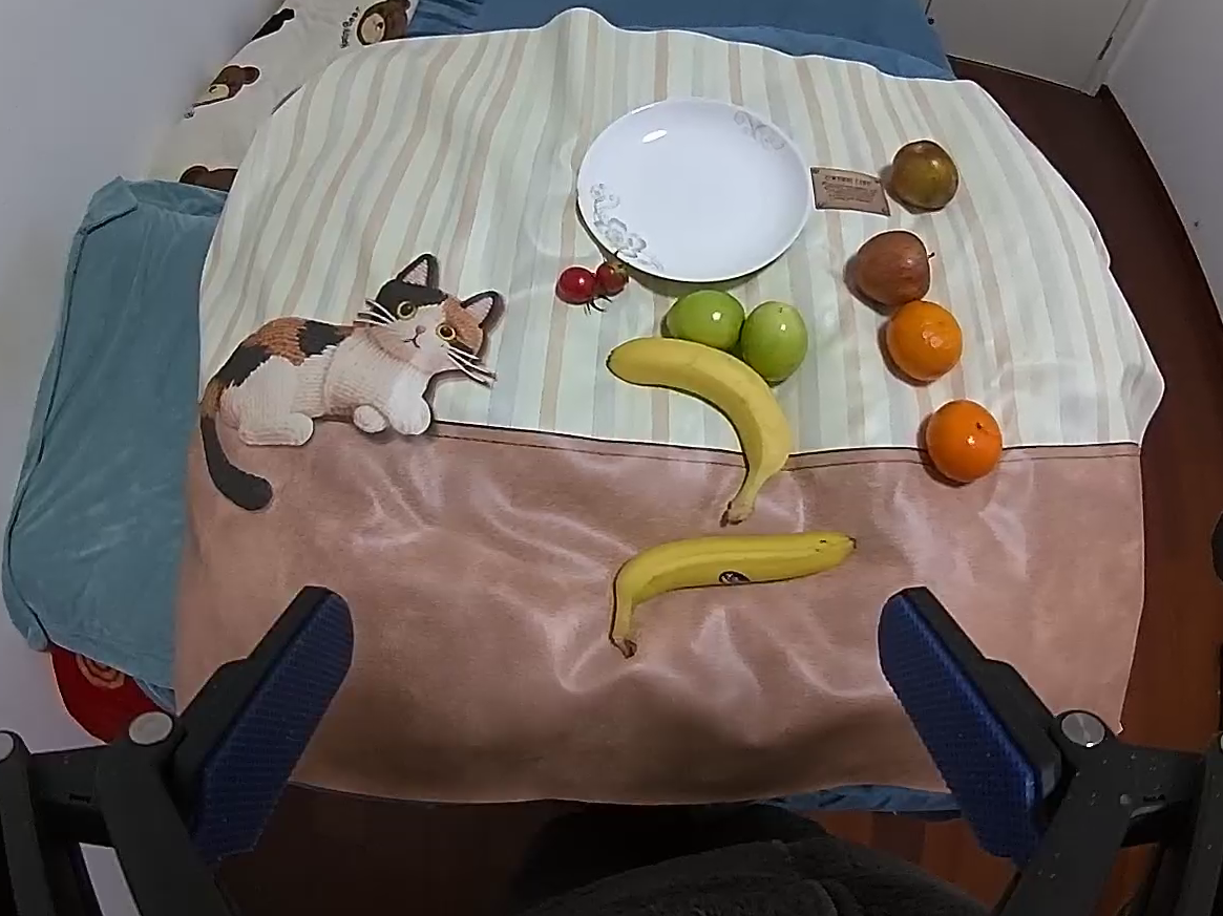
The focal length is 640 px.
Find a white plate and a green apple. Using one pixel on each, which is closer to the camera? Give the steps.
White plate: at (692, 190), depth ≈ 51.9 cm
Green apple: at (774, 337), depth ≈ 42.7 cm
Depths: 42.7 < 51.9
Closer to the camera: green apple
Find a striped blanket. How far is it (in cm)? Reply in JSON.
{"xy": [418, 171], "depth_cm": 51.5}
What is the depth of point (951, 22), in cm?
150.0
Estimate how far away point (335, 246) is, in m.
0.495
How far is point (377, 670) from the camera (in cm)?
37.0
